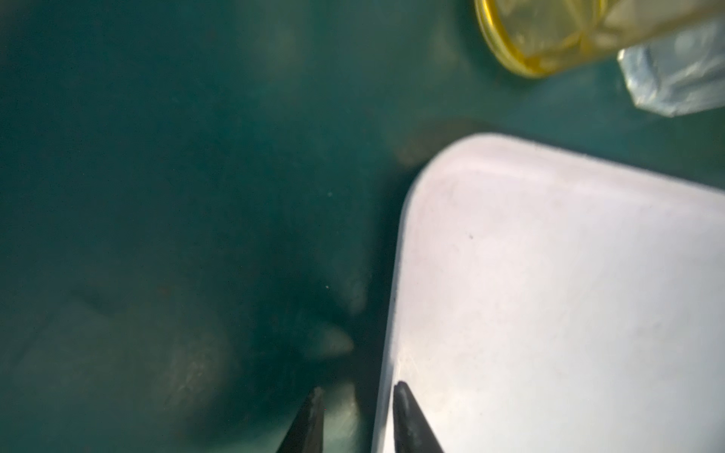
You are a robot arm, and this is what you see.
> Is the surface at (557, 216) in excess of 20 cm from the lens? (Y/N)
N
> How far off is the surface at (220, 282) from whoever took this picture? Tell me briefly.
Roughly 9.1 cm.
> What's the range from the camera to the surface at (428, 408)? Tell me briefly.
Around 11.5 cm.
> Is the surface at (465, 216) further away from the camera than the surface at (636, 321)? (Y/N)
N
> Compute the depth of the surface at (375, 429) in camera coordinates. Tell me briefly.
Roughly 11.0 cm from the viewpoint.
